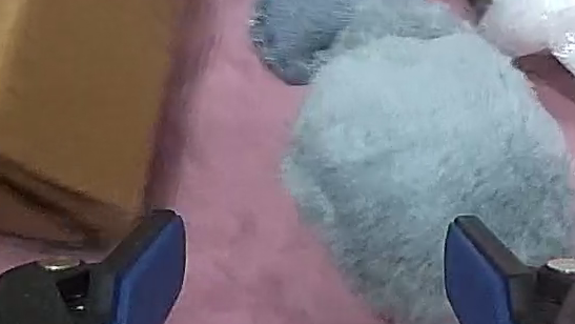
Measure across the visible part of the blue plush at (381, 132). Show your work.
Physical size: about 6.5 cm
Edges: (293, 197), (495, 50)
Size in the image = sqrt((495 - 293)^2 + (197 - 50)^2) = 250 px
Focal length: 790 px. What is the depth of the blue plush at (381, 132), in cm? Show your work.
Depth = focal length * physical size / size in the image = 790 * 6.5 / 250 = 20.5 cm
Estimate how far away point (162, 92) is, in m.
0.275
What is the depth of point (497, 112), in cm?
18.7
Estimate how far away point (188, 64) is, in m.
0.304
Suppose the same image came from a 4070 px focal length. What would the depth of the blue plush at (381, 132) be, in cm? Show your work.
Depth = focal length * physical size / size in the image = 4070 * 6.5 / 250 = 105.8 cm
